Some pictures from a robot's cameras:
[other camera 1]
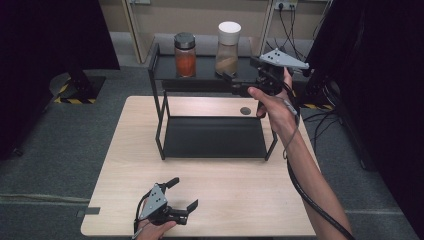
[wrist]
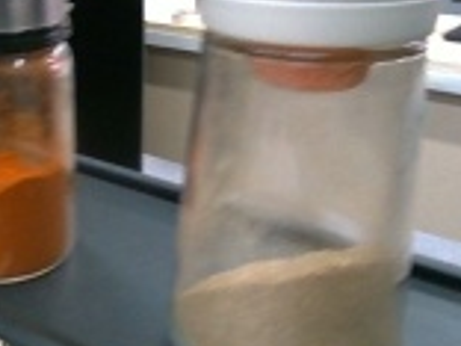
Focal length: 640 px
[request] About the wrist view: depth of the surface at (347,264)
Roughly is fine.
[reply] Approximately 0.18 meters
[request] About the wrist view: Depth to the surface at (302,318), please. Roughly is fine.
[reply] Approximately 0.17 meters
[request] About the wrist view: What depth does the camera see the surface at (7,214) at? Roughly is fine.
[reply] Approximately 0.22 meters
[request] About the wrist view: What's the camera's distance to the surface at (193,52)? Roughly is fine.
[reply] Approximately 1.78 meters
